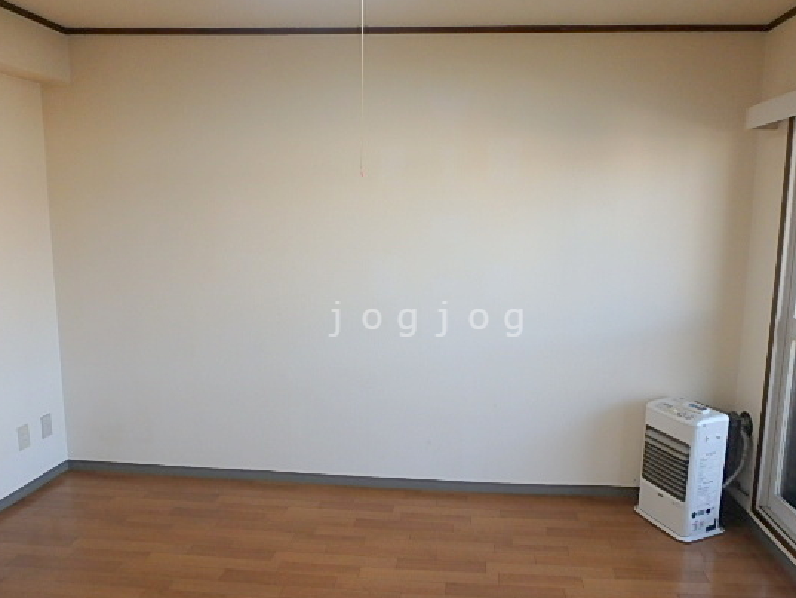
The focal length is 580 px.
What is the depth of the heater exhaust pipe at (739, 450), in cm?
283.7
